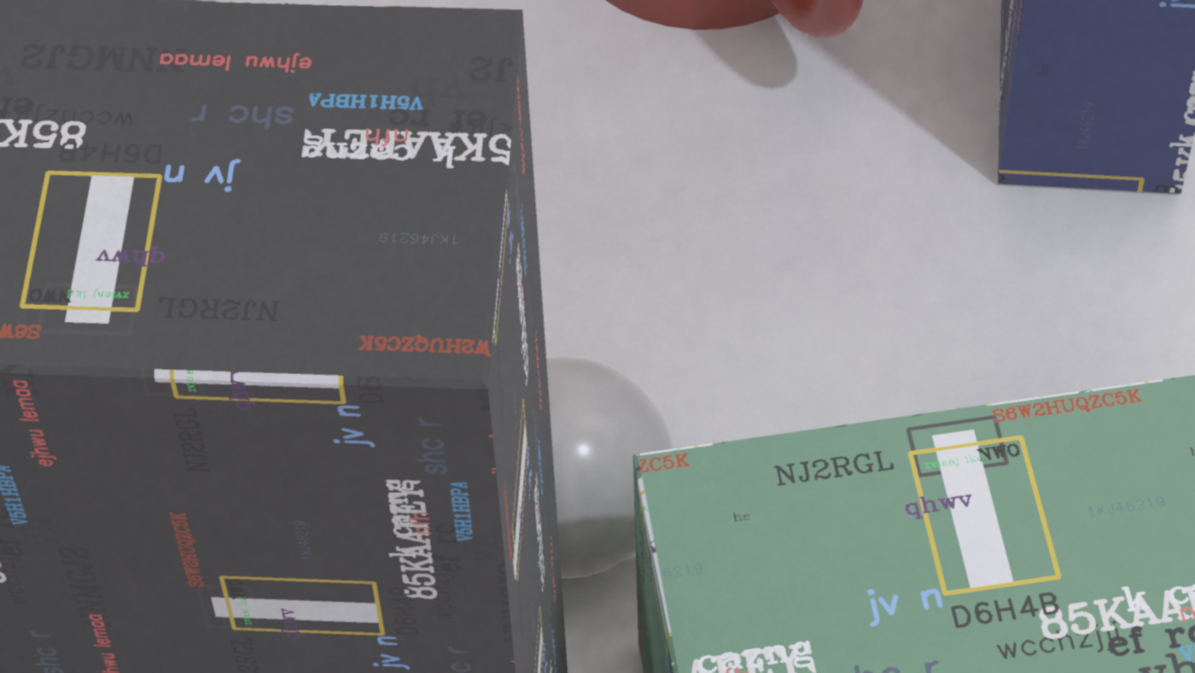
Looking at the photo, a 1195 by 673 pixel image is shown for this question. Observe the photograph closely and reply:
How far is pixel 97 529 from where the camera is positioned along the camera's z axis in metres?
0.42

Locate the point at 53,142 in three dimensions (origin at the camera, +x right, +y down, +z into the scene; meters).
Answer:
(-0.071, -0.025, 0.407)

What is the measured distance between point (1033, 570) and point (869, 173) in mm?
156

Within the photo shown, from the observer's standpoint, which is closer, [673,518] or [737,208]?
[673,518]

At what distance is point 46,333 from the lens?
1.280 ft

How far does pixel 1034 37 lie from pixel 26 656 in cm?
26.2

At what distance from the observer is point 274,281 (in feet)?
1.29

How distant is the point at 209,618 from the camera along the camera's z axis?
0.44 meters

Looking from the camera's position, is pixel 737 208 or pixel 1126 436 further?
pixel 737 208

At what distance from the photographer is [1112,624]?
52.3 cm

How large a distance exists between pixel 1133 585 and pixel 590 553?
109mm

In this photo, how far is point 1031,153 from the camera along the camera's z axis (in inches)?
25.65

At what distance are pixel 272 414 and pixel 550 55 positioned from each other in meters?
0.30

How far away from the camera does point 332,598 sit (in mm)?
431

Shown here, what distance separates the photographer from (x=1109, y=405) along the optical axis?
1.795ft

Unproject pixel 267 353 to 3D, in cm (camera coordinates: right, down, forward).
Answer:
(-4.1, 0.2, 38.8)

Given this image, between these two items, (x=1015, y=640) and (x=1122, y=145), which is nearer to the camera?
(x=1015, y=640)

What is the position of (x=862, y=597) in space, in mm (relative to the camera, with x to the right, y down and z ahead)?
(45, 44, 527)

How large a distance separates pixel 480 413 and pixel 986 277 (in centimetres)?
27.7

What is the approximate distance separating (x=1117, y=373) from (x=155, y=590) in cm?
26.4

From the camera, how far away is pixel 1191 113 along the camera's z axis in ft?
2.09
